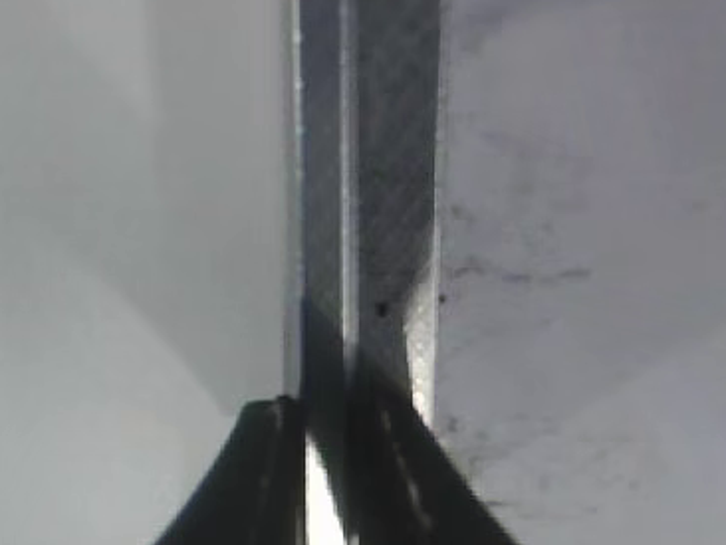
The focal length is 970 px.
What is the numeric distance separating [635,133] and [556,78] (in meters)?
0.012

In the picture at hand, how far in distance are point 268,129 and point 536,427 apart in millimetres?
50

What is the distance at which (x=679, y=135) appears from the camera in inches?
4.38

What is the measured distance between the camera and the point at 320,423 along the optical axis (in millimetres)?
119

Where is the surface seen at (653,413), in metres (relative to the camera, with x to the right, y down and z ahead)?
(0.036, 0.017, 0.125)

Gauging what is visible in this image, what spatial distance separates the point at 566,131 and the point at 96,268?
0.181 feet

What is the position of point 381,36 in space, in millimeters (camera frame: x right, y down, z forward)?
(2, -25, 102)

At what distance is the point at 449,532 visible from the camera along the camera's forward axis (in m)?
0.089

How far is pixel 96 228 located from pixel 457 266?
42mm

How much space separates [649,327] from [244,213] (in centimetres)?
5.1

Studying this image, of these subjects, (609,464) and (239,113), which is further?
(609,464)

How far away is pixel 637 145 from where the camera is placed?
111mm

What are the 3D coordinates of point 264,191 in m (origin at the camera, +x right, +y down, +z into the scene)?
(-0.011, -0.009, 0.109)

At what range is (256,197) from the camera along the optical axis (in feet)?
0.359

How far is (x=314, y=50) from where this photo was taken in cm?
10.3

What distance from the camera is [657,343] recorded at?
0.121 meters

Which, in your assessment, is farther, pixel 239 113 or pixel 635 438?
pixel 635 438

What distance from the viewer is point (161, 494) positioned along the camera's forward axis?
0.124 m

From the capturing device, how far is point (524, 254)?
0.115 metres

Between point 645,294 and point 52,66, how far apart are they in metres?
0.073
